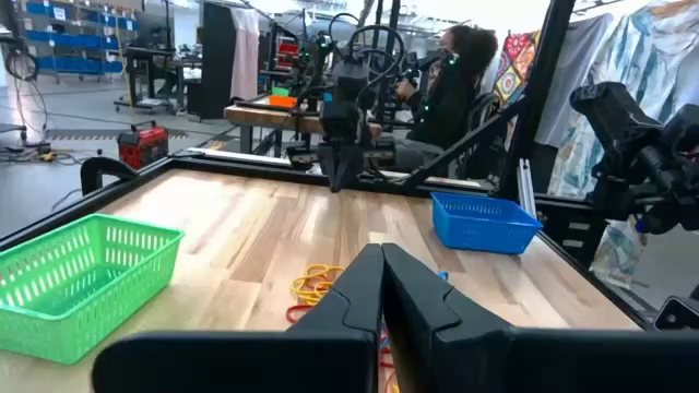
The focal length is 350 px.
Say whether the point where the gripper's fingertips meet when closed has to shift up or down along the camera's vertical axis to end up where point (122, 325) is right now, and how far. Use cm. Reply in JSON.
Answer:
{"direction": "down", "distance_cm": 9.6}

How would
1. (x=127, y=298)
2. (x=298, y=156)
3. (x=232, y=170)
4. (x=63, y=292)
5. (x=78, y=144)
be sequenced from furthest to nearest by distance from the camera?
(x=78, y=144) > (x=232, y=170) > (x=298, y=156) > (x=63, y=292) > (x=127, y=298)

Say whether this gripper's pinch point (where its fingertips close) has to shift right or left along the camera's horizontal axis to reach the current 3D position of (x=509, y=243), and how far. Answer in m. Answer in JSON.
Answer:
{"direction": "right", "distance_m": 0.235}

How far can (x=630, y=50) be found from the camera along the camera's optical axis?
249.4cm

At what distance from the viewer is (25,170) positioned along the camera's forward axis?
113.75 inches

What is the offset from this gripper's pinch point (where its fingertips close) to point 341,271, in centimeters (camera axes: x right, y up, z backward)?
(-2.3, -7.3, -34.3)

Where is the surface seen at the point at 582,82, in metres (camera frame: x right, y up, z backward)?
(1.978, 1.002, -2.998)

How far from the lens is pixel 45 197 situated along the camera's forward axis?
249.9 cm

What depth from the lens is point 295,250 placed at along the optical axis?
48.8 cm

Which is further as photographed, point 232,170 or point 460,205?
point 232,170

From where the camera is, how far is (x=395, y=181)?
780 millimetres

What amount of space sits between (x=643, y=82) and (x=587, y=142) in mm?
602

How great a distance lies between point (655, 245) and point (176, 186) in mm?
2702

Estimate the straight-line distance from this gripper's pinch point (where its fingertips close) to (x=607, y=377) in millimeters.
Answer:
75

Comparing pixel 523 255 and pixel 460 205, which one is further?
pixel 460 205

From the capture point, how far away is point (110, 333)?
0.307 m

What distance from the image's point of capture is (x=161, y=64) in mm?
5190

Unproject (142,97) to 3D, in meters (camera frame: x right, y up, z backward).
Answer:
(-3.252, 1.581, -5.452)

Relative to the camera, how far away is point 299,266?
450 millimetres

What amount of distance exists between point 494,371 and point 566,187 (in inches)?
139.17

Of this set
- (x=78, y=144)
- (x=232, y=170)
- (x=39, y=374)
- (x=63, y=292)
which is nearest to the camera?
(x=39, y=374)

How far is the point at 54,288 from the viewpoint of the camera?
339 mm

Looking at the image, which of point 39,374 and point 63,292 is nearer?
point 39,374

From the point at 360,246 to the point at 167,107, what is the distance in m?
5.898

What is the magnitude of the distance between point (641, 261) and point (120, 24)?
6208 millimetres

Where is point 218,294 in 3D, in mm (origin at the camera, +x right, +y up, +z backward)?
(-142, -102, -378)

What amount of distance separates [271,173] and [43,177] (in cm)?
309.2
